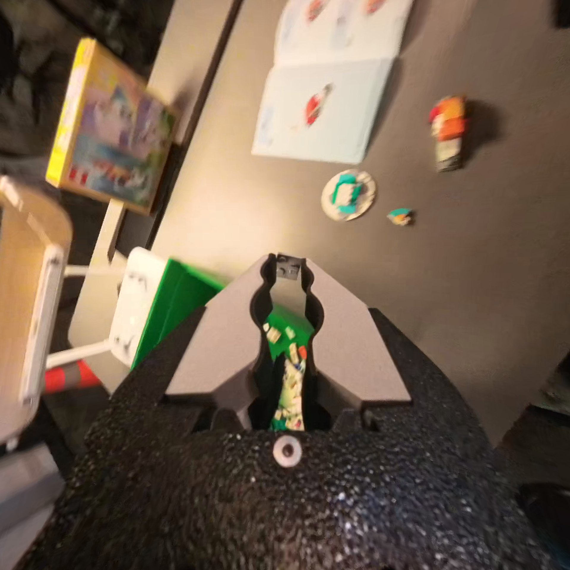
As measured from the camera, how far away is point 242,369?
2.76 inches

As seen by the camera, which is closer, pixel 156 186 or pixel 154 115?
pixel 154 115

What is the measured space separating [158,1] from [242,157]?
2303mm

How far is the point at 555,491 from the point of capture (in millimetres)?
756

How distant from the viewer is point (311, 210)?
0.335m

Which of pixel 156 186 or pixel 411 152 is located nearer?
pixel 411 152

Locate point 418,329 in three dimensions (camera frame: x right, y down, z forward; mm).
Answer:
(154, 51, 277)

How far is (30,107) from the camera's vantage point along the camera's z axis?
2.311 metres

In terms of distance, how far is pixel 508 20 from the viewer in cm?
24.8

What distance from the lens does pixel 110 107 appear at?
0.358 m

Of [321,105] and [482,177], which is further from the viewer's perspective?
[321,105]

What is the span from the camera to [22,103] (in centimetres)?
234.5

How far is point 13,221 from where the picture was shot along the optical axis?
278 millimetres

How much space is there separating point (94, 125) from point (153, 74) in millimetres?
230

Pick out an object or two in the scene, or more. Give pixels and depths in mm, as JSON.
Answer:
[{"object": "orange-red build", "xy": [449, 129], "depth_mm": 245}, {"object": "small grey lego plate", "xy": [289, 270], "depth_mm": 157}, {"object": "grey tabletop", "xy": [385, 271], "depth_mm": 293}, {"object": "green bin", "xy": [172, 311], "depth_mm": 344}, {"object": "open instruction booklet", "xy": [324, 101], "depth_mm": 321}]

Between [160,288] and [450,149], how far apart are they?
37.6 cm

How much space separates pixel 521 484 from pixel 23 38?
4909 mm

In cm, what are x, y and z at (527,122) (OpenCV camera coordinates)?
(24.4, -16.4, 24.1)
